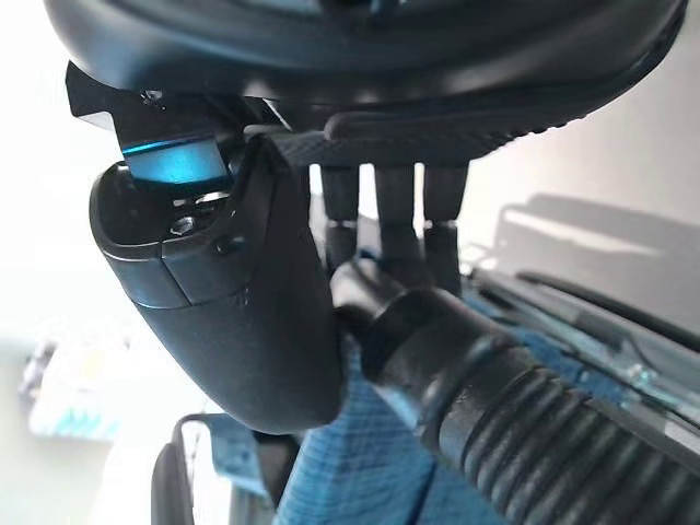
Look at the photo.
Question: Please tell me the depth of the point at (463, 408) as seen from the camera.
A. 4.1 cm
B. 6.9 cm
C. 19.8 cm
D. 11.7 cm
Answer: B. 6.9 cm

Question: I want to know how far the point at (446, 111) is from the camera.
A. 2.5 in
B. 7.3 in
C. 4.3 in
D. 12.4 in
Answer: A. 2.5 in

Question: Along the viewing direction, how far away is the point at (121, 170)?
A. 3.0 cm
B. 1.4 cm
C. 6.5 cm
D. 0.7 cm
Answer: C. 6.5 cm

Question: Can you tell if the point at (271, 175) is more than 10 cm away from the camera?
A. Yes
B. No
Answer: B. No

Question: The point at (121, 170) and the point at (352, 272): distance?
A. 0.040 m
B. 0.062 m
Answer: B. 0.062 m

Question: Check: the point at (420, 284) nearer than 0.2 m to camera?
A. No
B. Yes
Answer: B. Yes

